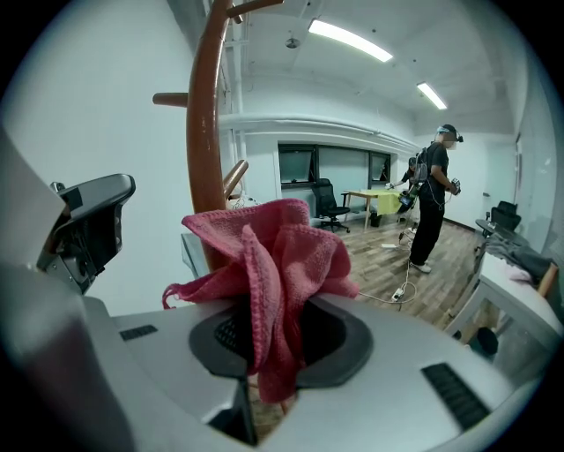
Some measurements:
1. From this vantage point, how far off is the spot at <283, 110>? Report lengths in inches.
about 79.3 in
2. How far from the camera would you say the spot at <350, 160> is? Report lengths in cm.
about 310.4 cm
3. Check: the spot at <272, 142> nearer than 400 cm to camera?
yes
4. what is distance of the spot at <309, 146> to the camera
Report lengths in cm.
about 276.7 cm
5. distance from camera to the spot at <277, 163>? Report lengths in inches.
about 98.3 in
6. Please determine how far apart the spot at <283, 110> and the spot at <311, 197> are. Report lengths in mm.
about 2024 mm
